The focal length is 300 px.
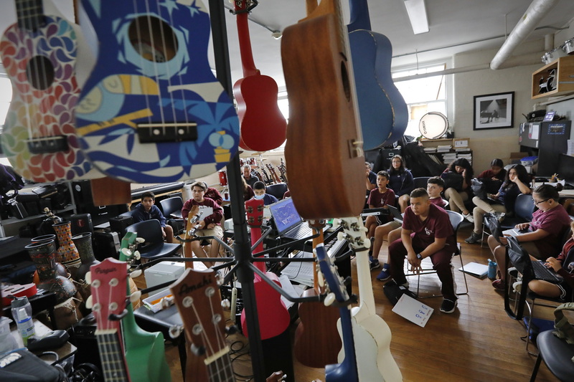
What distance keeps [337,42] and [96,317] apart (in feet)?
2.42

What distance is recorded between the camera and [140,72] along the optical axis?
460 millimetres

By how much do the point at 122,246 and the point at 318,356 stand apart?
0.74 meters

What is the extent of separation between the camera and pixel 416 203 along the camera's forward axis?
2938mm

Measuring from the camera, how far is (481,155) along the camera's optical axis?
6754mm

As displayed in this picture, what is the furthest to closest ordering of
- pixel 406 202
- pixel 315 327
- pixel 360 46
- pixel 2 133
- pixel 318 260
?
pixel 406 202
pixel 315 327
pixel 360 46
pixel 318 260
pixel 2 133

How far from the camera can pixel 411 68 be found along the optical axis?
7.49 metres

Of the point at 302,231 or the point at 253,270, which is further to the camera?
the point at 302,231

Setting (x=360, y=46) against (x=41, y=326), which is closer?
(x=360, y=46)

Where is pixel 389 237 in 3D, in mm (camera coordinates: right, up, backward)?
(1294, -586, -3783)

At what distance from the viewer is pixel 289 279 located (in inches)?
91.3

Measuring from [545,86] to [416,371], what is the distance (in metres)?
4.22

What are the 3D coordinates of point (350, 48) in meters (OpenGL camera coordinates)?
(0.18, 0.42, -0.88)

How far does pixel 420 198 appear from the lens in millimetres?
2902

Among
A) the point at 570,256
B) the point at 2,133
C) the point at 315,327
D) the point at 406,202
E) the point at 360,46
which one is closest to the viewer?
the point at 2,133

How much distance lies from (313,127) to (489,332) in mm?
2804

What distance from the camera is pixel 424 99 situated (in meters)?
7.46

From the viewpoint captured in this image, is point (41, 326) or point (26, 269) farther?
point (26, 269)

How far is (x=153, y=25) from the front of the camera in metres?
0.50

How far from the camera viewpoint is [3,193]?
3969 millimetres

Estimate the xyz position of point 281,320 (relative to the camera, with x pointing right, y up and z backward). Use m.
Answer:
(-0.02, -0.48, -1.12)

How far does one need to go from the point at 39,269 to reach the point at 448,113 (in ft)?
26.1

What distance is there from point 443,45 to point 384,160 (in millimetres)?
2479
